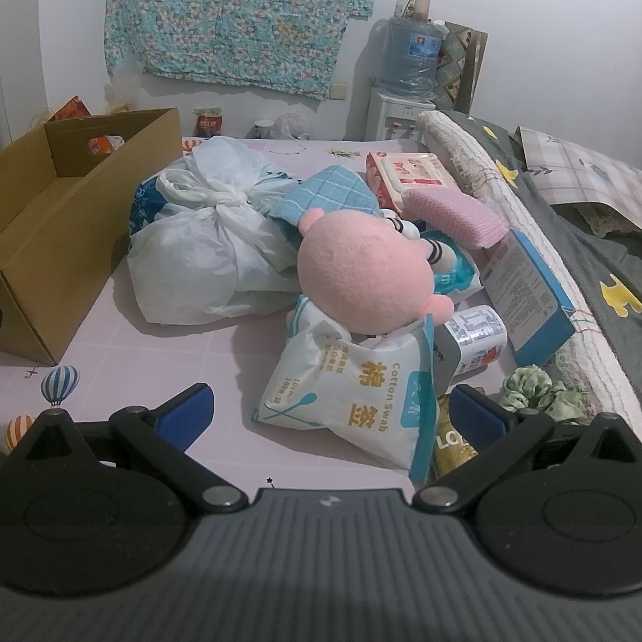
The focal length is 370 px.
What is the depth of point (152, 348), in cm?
31.2
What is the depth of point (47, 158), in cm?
48.6
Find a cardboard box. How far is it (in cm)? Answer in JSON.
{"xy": [523, 291], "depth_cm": 31.7}
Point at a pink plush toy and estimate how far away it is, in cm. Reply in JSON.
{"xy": [370, 277], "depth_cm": 24.0}
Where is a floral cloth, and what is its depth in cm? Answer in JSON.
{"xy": [282, 45], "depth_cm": 146.8}
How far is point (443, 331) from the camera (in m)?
0.272
